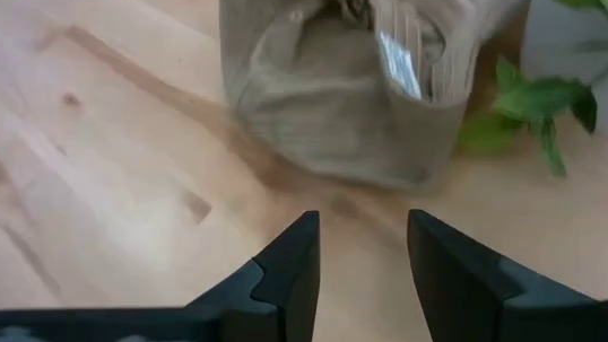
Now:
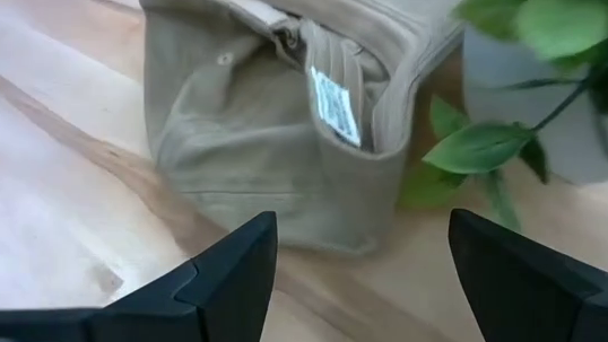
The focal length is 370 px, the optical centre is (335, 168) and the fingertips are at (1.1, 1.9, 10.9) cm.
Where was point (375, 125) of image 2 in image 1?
[435, 81]
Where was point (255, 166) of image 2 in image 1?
[328, 112]
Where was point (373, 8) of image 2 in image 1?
out of view
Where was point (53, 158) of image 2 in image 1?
[138, 104]
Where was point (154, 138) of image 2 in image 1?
[233, 86]
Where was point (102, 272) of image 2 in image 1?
[192, 199]
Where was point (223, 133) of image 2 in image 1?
[297, 83]
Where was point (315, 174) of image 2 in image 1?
[381, 120]
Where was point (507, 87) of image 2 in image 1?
[566, 45]
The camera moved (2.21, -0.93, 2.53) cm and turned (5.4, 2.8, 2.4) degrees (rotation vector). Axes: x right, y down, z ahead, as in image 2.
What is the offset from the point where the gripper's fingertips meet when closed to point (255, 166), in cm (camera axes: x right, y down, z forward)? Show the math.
Match in image 1: (328, 112)
Lens distortion: small
Corrected for the turn = (328, 112) rotated by (-5.4, -2.8, -2.4) degrees = (308, 148)
Parallax in x = 308 - 255 = 53 px
Pixels from centre = 308 - 335 = -27 px
Depth = (focal length * move right - pixels from centre * move ahead) / parallax = (370 * 2.21 - (-27) * 2.53) / 53 = (817.7 - (-68.31)) / 53 = 886.01 / 53 = 16.7 cm
Right of the camera = (x - centre x) * depth / focal length = (255 - 335) * 16.7 / 370 = -3.6 cm
Down from the camera = (y - centre y) * depth / focal length = (166 - 168) * 16.7 / 370 = -0.1 cm
Offset = (right, down, depth) - fingertips = (-3.6, -0.1, 16.7) - (1.1, 1.9, 10.9) = (-4.7, -2.0, 5.8) cm
Between the fingers? no
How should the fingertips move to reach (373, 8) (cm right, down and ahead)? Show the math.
Match in image 1: out of view, so can't triangulate
Estimated depth: about 21.0 cm
Right of the camera = (x - centre x) * depth / focal length = (373 - 335) * 21.0 / 370 = 2.2 cm
Down from the camera = (y - centre y) * depth / focal length = (8 - 168) * 21.0 / 370 = -9.1 cm
Offset = (right, down, depth) - fingertips = (2.2, -9.1, 21.0) - (1.1, 1.9, 10.9) = (1.1, -11.0, 10.1) cm
Between the fingers? no
